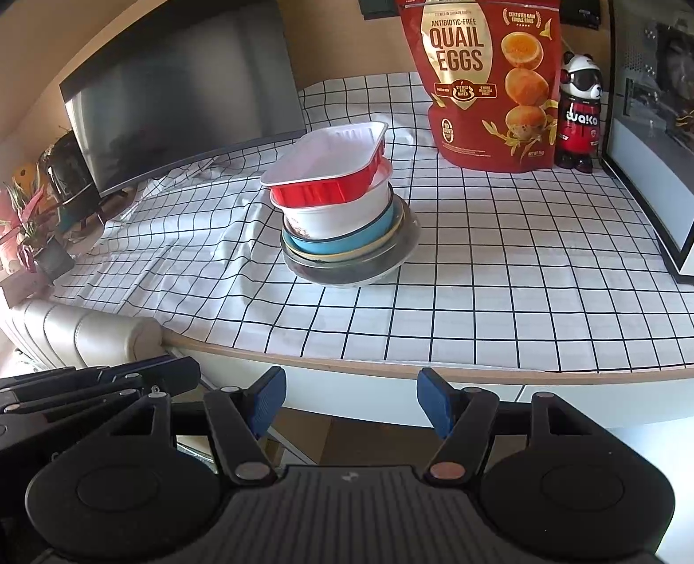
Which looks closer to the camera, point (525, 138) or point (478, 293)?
point (478, 293)

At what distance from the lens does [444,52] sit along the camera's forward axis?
0.440 m

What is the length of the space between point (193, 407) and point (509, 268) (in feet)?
1.319

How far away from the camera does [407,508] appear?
0.044m

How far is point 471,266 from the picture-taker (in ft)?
1.336

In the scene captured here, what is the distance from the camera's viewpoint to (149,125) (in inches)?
26.07

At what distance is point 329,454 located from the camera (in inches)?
40.43

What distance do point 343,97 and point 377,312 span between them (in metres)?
0.526

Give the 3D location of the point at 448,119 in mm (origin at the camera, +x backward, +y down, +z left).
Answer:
(-533, -298, -183)

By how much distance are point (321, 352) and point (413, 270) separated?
0.526 feet

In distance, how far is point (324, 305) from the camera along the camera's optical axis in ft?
1.368

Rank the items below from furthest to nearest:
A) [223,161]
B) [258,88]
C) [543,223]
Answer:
[223,161]
[258,88]
[543,223]

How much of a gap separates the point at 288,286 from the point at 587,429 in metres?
0.421

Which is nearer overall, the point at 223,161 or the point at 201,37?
the point at 201,37

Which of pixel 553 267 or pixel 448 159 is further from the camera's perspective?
pixel 448 159

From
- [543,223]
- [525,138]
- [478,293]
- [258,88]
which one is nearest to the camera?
[478,293]

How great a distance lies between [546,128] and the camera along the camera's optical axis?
48.3 centimetres

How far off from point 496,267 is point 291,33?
64.5 centimetres

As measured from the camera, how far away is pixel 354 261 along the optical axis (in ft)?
1.217

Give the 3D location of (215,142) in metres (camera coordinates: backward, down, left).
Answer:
(-0.676, -0.324, 0.304)

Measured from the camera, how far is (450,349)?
13.08 inches

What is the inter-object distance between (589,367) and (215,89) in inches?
31.56

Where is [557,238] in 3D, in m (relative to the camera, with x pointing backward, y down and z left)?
(-0.410, -0.066, -0.307)
